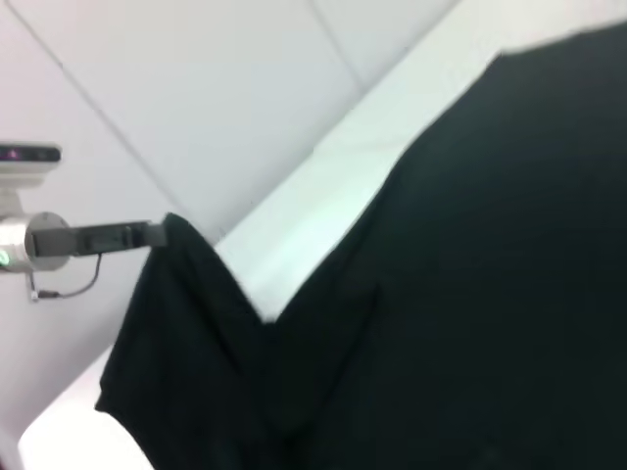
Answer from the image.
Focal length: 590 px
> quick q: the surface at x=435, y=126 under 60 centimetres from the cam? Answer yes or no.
No
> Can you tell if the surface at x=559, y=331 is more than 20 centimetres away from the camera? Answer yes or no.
Yes
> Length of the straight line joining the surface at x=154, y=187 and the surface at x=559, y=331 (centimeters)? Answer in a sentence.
That's roughly 72.0 centimetres.
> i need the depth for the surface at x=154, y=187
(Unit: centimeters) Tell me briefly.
About 94.9 centimetres.
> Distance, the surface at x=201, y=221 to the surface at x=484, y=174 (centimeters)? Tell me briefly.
Best guess: 54.5 centimetres.
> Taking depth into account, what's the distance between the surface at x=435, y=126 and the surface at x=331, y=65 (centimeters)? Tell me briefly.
Around 37.4 centimetres.
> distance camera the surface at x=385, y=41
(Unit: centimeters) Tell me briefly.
Somewhere near 112.1 centimetres.
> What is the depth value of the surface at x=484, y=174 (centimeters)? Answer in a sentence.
The surface at x=484, y=174 sits about 58.1 centimetres away.
